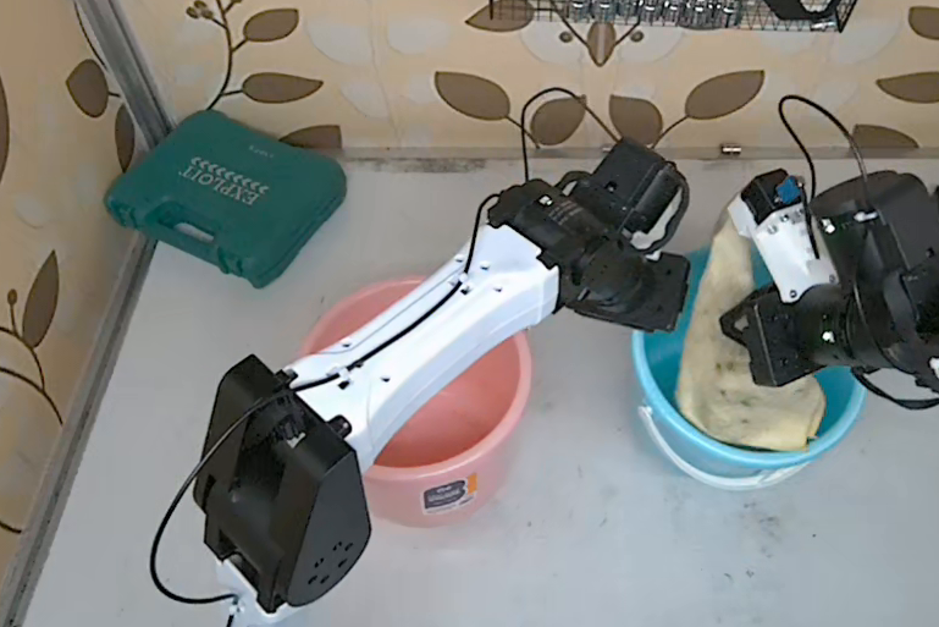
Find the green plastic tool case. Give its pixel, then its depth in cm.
(249, 197), 110.9 cm
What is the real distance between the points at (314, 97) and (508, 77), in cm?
25.8
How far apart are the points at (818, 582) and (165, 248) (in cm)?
84.0
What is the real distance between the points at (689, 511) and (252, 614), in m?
0.494
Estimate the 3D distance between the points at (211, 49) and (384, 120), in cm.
23.3
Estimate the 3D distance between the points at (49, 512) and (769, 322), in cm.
77.9
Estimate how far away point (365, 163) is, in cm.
122.3
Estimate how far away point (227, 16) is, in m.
1.102
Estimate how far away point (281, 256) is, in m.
1.087
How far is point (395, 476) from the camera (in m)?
0.778
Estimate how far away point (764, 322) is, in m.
0.631
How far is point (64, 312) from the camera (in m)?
1.015
